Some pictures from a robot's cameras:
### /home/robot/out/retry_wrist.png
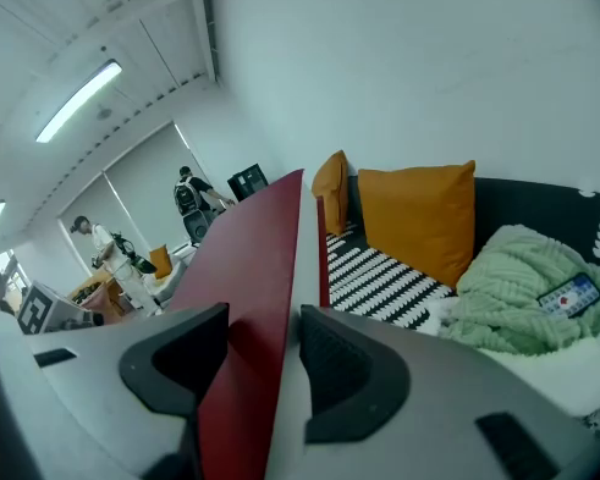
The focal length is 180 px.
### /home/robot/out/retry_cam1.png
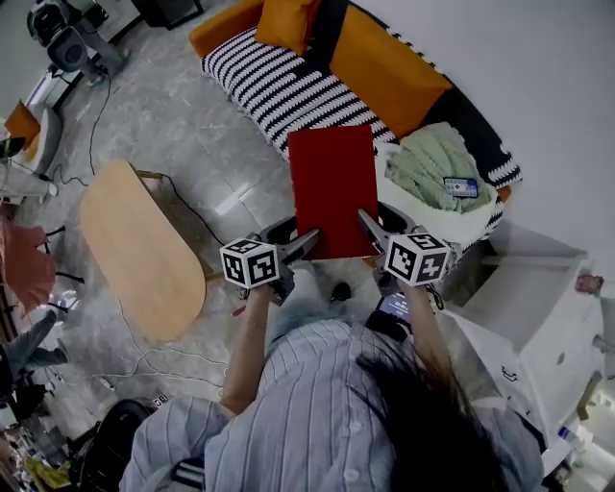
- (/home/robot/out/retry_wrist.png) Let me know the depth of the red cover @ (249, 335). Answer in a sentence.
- The distance between the lens and the red cover @ (249, 335) is 0.10 metres.
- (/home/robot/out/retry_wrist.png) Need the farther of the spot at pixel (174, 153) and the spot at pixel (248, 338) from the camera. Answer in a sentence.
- Ranking the spot at pixel (174, 153) and the spot at pixel (248, 338) by depth, the farther comes out as the spot at pixel (174, 153).
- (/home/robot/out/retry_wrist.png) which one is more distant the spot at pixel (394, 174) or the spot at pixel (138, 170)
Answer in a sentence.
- Given the spot at pixel (394, 174) and the spot at pixel (138, 170), the farther one from the lens is the spot at pixel (138, 170).
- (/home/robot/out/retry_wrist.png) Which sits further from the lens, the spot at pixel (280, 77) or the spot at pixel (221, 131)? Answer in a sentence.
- Comparing how far the spot at pixel (221, 131) and the spot at pixel (280, 77) are from the camera, the farther is the spot at pixel (221, 131).
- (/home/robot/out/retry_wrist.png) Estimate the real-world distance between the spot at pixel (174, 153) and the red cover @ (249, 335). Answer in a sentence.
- The red cover @ (249, 335) lies at a distance from the spot at pixel (174, 153) of about 3.51 metres.
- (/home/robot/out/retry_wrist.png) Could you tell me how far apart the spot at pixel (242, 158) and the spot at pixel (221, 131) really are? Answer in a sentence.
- Taking depth into account, the spot at pixel (242, 158) and the spot at pixel (221, 131) are 0.59 metres apart.
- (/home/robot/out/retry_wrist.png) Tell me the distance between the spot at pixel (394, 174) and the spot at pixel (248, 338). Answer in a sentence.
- Between the spot at pixel (394, 174) and the spot at pixel (248, 338), the distance is 0.73 metres.
